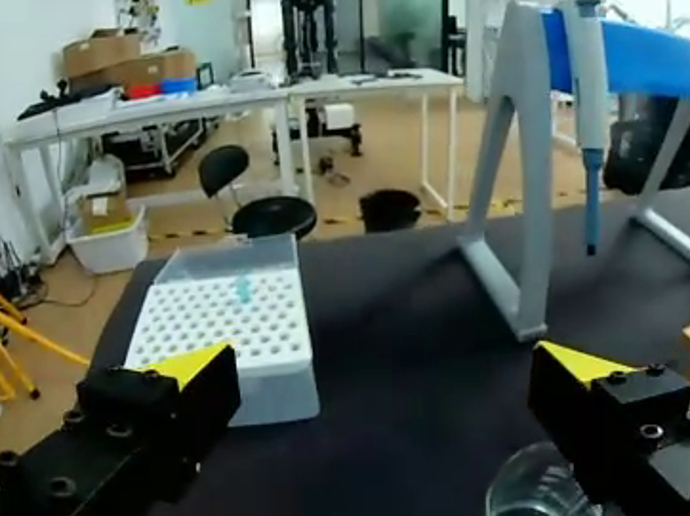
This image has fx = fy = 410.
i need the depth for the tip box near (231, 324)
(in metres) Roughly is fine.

0.27m.

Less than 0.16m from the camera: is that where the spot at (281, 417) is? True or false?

False.

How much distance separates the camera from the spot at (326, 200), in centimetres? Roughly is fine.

243cm.

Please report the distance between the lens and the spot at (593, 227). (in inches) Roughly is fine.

11in.

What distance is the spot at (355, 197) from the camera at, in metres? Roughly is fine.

2.45m.

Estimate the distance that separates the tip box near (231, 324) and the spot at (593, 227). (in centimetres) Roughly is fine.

29cm.

